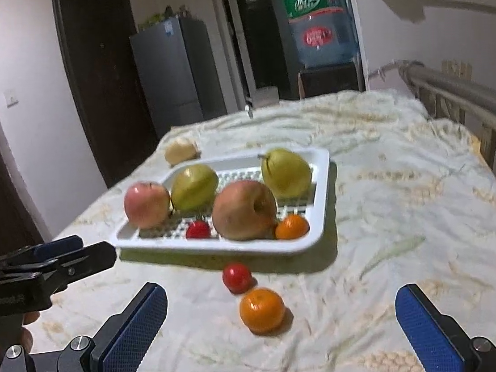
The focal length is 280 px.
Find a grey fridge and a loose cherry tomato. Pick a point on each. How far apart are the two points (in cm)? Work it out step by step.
Grey fridge: at (176, 73), depth ≈ 190.7 cm
Loose cherry tomato: at (236, 277), depth ≈ 27.3 cm
Gap across the image ≈ 136.5 cm
Depth gap = 190.7 - 27.3 = 163.4 cm
Total distance = √(gap across the image² + depth gap²) = √(136.5² + 163.4²) = 212.9 cm
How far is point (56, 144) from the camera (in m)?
1.27
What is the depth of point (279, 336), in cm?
22.4
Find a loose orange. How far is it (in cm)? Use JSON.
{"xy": [262, 310], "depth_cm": 22.3}
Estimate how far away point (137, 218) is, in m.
0.37
